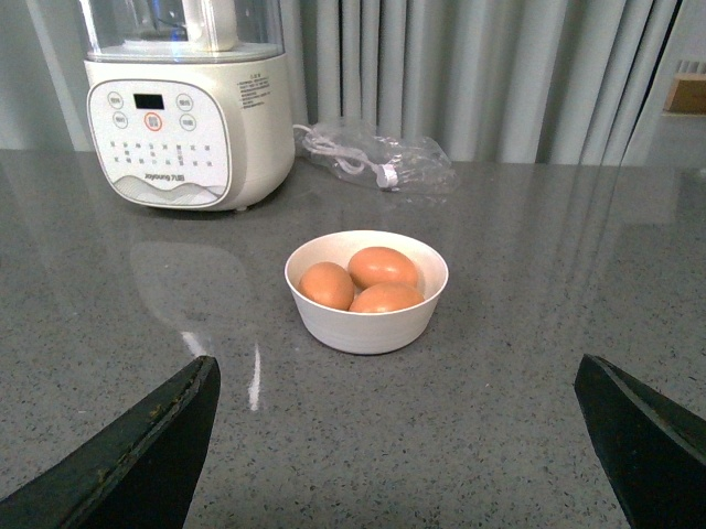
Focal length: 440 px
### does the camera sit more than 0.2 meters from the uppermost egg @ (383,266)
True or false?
True.

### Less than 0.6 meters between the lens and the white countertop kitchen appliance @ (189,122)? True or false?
True.

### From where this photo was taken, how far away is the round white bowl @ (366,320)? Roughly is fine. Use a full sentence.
The distance between the lens and the round white bowl @ (366,320) is 0.28 meters.

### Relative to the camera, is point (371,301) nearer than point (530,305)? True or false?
True.

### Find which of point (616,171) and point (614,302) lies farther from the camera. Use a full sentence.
Ranking point (616,171) and point (614,302) by depth, the farther comes out as point (616,171).

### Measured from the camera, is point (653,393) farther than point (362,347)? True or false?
False.

